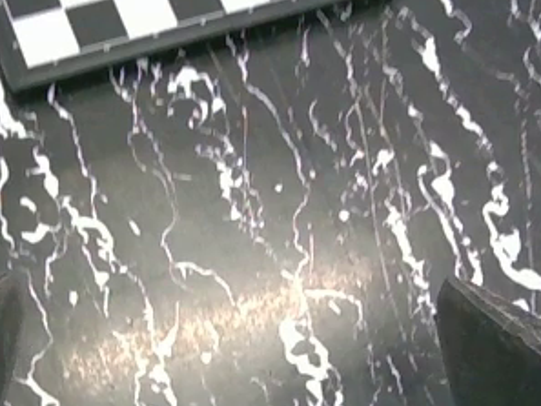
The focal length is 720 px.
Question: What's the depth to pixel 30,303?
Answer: approx. 432 millimetres

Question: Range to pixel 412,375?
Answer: approx. 468 millimetres

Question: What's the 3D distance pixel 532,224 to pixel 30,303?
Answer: approx. 354 millimetres

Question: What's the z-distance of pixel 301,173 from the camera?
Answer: approx. 501 millimetres

